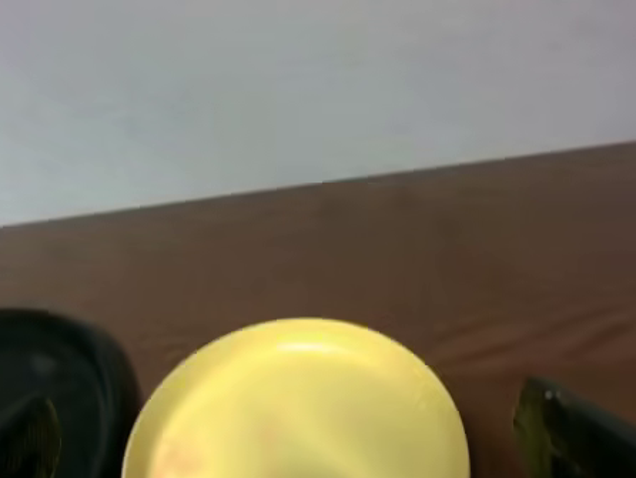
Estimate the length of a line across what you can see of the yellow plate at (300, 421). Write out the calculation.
Actual size ≈ 18.5 cm
Opposite edges: (139, 416), (458, 416)
Size in pixels = 458 - 139 = 319 px
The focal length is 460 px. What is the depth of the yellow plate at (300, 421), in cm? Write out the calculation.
Depth = focal length · actual size / size in pixels = 460 · 18.5 / 319 = 26.7 cm
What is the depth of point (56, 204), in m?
0.642
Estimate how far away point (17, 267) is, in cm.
54.9
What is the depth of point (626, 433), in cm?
6.8
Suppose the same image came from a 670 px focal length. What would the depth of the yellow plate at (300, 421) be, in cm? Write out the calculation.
Depth = focal length · actual size / size in pixels = 670 · 18.5 / 319 = 38.9 cm
